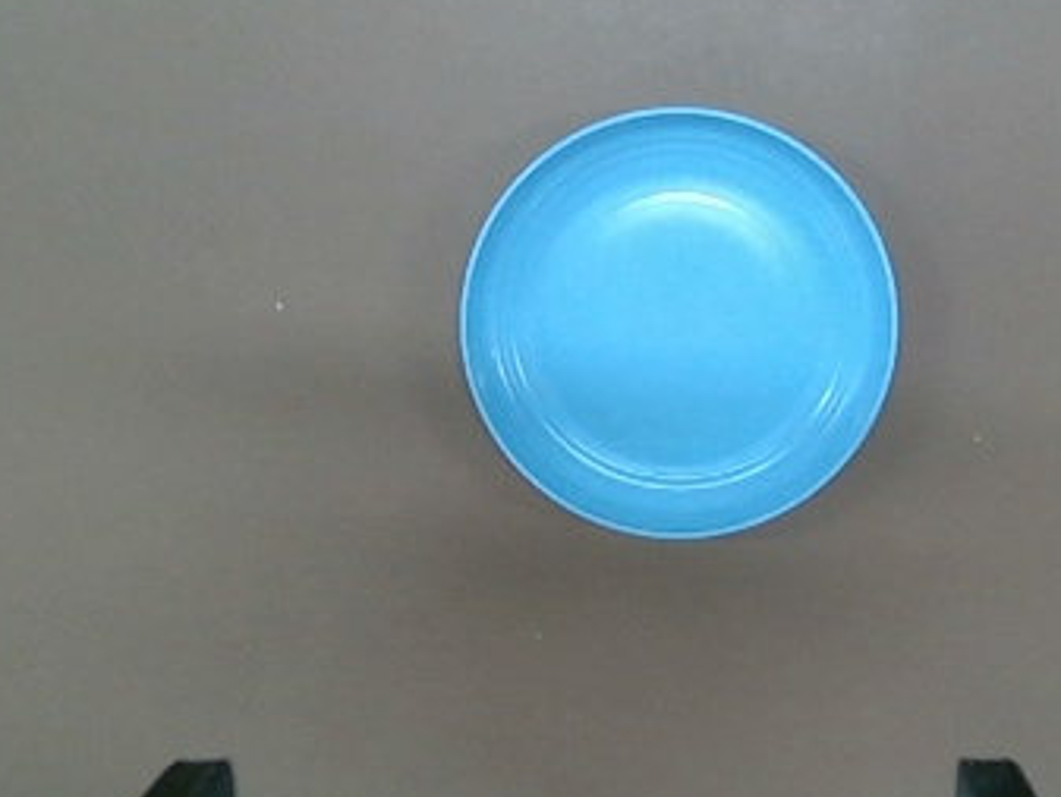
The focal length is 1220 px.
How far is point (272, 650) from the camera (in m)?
0.600
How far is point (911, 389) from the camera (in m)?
0.581
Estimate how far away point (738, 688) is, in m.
0.605
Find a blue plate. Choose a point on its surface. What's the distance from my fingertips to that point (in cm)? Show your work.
Where the fingertips would meet: pixel (600, 787), depth ≈ 16.4 cm
Blue plate: pixel (678, 326), depth ≈ 56.9 cm
Forward = object depth − fingertip depth = 56.9 − 16.4 = 40.5 cm
Right of the fingertips ≈ 1.1 cm
Down from the fingertips ≈ -6.2 cm
Straight-line distance = √(forward² + right² + down²) = √(40.5² + 1.1² + (-6.2)²) = 41.0 cm
